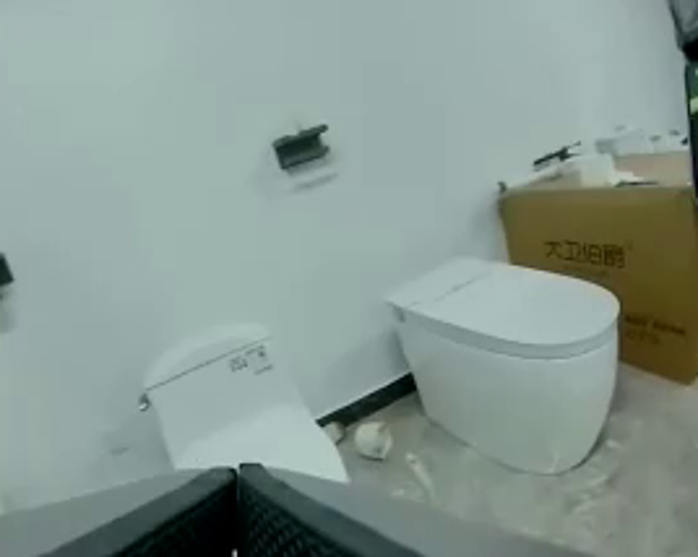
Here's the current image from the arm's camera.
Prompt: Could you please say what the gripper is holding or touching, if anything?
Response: The gripper doesn't appear to be holding anything.

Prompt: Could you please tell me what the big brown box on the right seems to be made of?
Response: Cardboard

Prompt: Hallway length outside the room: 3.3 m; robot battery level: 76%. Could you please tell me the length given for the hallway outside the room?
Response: 3.3 m

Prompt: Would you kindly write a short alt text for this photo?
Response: A wrist-camera view of a plain white-walled room with white toilets and a brown box.

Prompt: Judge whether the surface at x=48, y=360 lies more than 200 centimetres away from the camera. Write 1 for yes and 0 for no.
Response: 0

